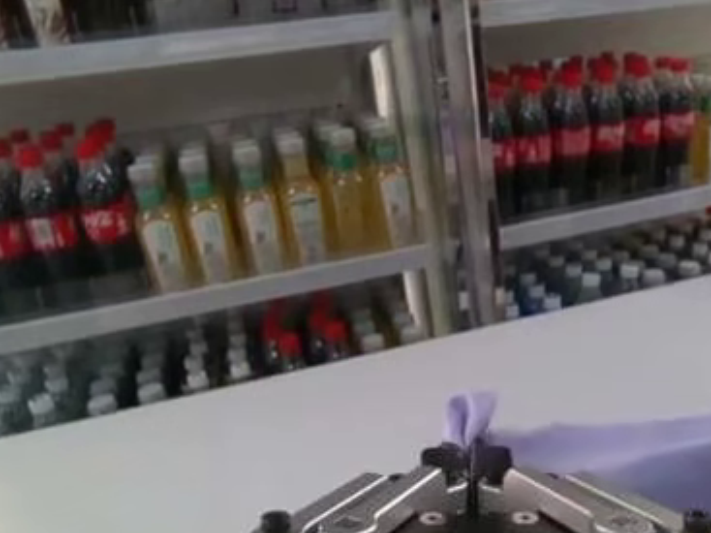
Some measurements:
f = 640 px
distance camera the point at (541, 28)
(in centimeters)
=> 135
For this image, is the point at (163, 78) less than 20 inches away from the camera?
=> No
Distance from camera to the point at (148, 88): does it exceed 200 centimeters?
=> No
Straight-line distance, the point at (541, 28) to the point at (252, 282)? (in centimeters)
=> 84
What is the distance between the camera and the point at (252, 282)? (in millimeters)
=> 1007
